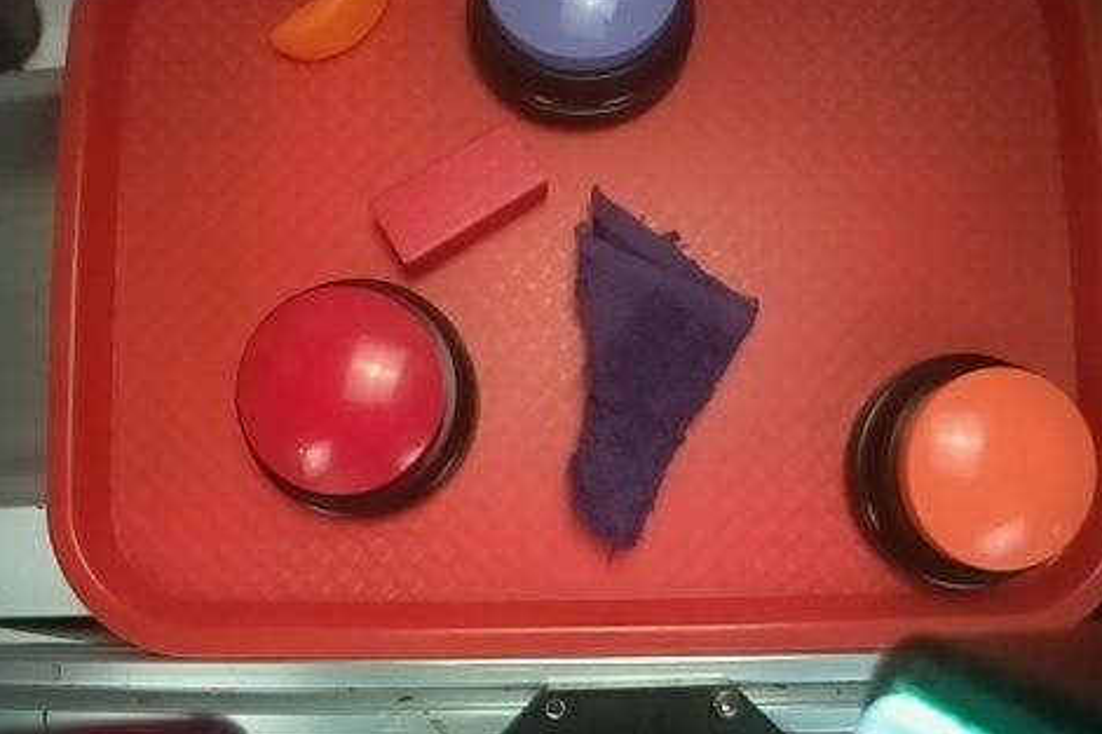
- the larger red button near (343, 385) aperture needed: 7.3 cm.
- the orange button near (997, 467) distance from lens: 25.5 cm.
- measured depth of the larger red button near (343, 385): 25.2 cm.
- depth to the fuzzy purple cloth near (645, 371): 27.6 cm.
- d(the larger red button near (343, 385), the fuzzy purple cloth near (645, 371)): 10.4 cm.
